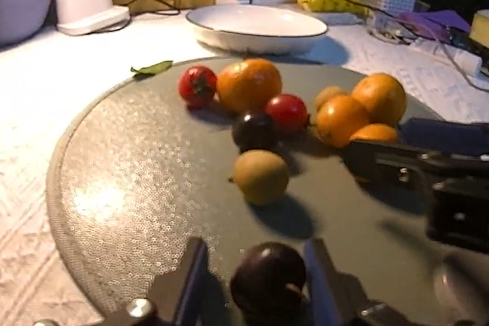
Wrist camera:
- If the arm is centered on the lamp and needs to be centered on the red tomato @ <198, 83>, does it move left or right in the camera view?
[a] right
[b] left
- a
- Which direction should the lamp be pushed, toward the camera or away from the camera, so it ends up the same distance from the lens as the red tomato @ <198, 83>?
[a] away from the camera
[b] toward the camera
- b
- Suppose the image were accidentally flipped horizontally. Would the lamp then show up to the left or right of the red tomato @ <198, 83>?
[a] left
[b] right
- b
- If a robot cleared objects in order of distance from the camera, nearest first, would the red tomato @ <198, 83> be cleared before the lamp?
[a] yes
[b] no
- a
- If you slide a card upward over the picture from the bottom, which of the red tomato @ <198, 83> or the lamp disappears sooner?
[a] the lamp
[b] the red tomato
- b
